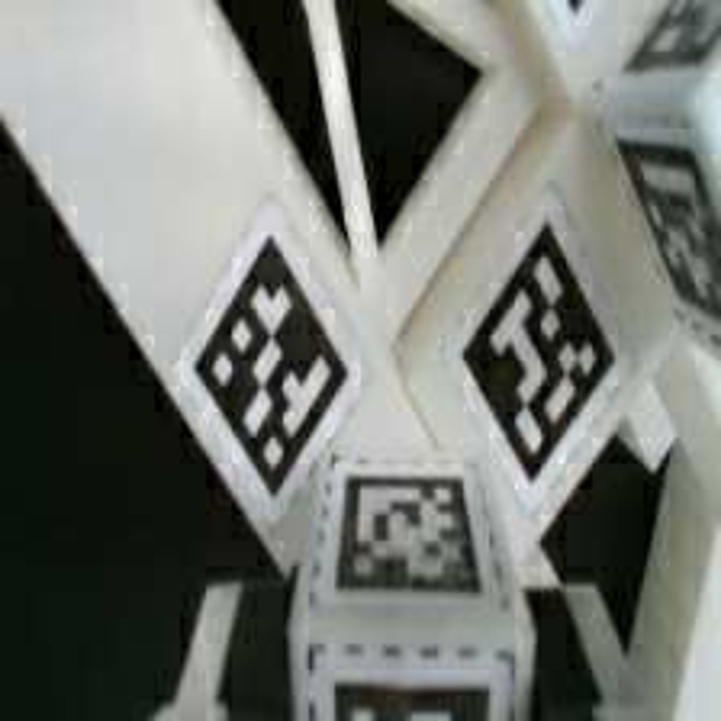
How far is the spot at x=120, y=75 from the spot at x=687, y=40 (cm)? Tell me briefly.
Close to 8.6 centimeters.

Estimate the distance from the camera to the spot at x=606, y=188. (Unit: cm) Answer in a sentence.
The spot at x=606, y=188 sits about 9.0 centimeters away.

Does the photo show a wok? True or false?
false

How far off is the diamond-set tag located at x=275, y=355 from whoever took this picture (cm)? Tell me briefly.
Approximately 9.3 centimeters.

